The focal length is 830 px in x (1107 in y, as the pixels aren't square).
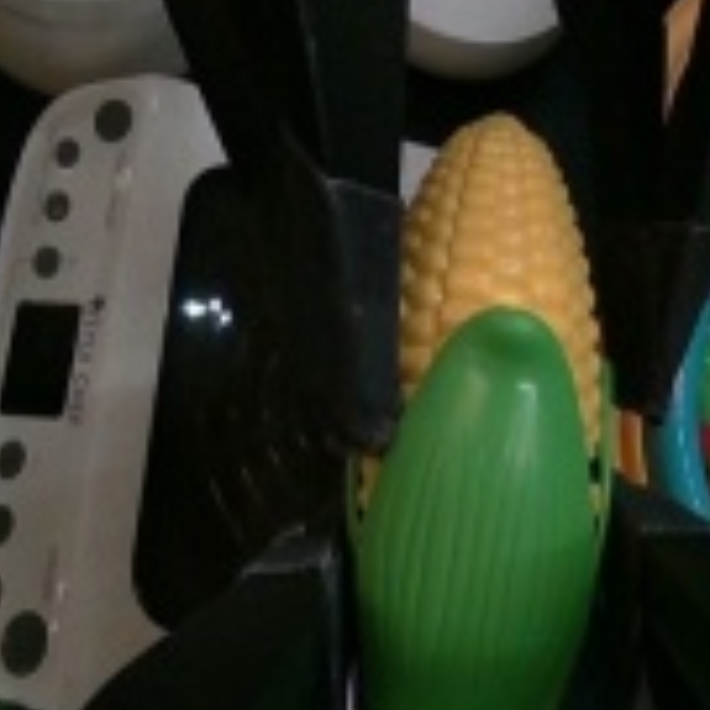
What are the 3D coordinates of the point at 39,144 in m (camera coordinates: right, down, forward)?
(-0.105, -0.052, 0.290)

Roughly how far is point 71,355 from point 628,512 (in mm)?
193

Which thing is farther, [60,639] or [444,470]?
[60,639]

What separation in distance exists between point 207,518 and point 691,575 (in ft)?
0.581

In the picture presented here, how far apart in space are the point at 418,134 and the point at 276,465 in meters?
0.134

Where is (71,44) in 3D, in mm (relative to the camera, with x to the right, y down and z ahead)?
(-93, -77, 288)

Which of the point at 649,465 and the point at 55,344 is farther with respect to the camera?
the point at 55,344

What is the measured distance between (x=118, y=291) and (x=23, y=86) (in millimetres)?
90

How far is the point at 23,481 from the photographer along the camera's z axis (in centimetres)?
25.1

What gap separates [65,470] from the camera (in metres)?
0.251

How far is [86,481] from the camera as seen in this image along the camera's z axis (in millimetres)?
249

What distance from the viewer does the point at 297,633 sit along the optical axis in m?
0.097

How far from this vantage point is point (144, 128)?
0.288m

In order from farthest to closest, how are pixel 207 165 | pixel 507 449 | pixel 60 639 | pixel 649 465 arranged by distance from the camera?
pixel 207 165 → pixel 60 639 → pixel 649 465 → pixel 507 449

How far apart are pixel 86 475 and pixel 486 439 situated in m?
0.179

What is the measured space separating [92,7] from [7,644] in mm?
150

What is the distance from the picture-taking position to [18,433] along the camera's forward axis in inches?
10.10

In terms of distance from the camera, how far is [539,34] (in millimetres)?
323

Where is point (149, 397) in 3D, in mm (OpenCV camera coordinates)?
(-62, 10, 260)

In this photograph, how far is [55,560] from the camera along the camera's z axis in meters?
0.242

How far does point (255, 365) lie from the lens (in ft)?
0.887

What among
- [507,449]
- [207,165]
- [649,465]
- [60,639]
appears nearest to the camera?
[507,449]

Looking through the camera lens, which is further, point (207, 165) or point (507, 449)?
point (207, 165)
